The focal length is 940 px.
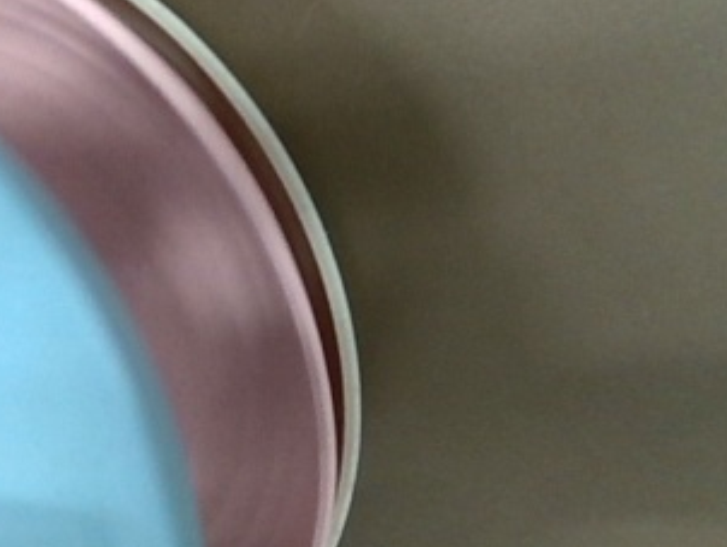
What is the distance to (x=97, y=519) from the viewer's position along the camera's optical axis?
176 mm

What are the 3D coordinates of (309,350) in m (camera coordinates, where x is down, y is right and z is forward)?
(0.014, -0.010, 0.173)

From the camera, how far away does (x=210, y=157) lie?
6.69 inches

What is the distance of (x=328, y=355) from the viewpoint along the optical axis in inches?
6.93

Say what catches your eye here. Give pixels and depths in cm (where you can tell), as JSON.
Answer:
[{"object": "pink plate", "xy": [162, 340]}, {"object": "beige plate", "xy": [299, 227], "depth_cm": 17.3}]

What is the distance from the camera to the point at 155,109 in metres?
0.172

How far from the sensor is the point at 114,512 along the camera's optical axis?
174 millimetres

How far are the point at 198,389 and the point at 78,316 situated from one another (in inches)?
1.19

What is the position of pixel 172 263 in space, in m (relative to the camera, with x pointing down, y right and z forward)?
(-0.002, -0.037, 0.179)

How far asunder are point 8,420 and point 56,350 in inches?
0.83

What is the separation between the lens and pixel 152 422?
150mm

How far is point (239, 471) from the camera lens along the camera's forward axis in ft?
0.606

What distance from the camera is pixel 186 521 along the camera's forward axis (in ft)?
0.484
